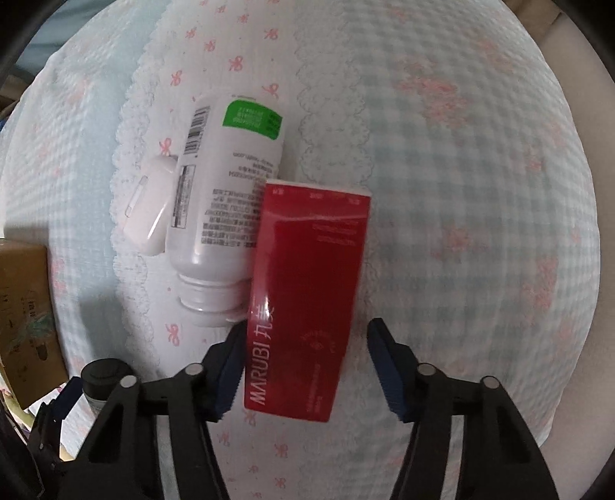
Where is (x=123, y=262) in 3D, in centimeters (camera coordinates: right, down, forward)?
(-12.7, -0.1, 12.7)

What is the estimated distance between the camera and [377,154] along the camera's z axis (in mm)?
112

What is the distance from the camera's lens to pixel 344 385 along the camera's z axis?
12.5cm

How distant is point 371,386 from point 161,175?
0.17m

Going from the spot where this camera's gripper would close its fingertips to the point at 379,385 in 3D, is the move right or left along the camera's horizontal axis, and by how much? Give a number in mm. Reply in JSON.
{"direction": "right", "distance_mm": 42}

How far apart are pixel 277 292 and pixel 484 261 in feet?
0.39

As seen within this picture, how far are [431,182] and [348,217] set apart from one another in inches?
2.70

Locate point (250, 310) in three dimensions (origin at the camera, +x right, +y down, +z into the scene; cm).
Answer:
(-2.1, 1.7, 8.5)

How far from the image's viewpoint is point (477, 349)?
0.12 meters

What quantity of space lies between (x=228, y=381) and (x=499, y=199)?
0.569ft

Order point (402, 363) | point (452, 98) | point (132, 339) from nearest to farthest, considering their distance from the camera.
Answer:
point (402, 363)
point (452, 98)
point (132, 339)

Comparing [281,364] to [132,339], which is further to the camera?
[132,339]

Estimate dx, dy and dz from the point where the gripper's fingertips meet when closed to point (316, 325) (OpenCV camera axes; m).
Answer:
(0.002, -0.014, -0.046)

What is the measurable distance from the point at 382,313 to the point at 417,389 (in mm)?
57

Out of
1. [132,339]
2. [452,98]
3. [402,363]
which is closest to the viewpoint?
[402,363]

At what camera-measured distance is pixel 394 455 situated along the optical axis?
0.418ft

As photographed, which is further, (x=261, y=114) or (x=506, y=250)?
(x=506, y=250)

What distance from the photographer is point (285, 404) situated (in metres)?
0.09

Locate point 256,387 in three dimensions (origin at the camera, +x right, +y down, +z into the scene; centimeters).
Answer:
(-2.1, 5.2, 8.7)

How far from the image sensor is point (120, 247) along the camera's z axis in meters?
0.13

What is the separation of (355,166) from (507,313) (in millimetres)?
137

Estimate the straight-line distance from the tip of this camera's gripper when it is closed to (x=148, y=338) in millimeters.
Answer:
112

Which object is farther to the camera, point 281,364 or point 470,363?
point 470,363

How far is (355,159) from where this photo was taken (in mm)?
113

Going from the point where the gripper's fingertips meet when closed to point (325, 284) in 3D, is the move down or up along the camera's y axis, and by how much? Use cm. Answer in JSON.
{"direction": "up", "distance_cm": 2.9}

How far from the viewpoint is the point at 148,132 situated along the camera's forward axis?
0.380 ft

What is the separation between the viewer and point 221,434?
134mm
